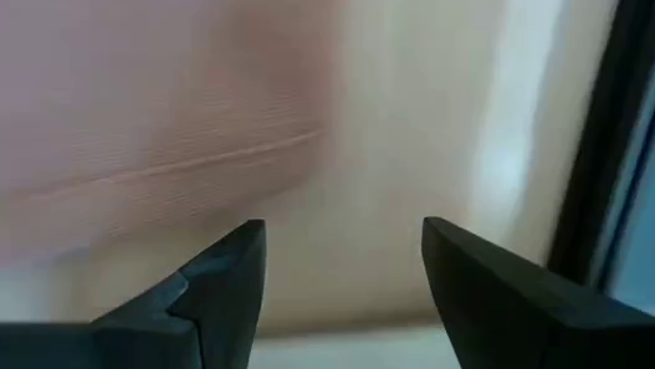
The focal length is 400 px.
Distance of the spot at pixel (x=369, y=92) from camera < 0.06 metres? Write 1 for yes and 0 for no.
0
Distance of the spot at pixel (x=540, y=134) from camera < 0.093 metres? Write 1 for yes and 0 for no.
0
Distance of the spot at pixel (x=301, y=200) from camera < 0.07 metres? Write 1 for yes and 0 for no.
0
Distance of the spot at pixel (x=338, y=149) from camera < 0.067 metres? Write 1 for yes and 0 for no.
0
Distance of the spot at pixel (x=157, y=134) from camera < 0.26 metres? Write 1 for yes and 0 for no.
1
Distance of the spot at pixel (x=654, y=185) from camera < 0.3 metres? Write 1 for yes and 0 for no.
1
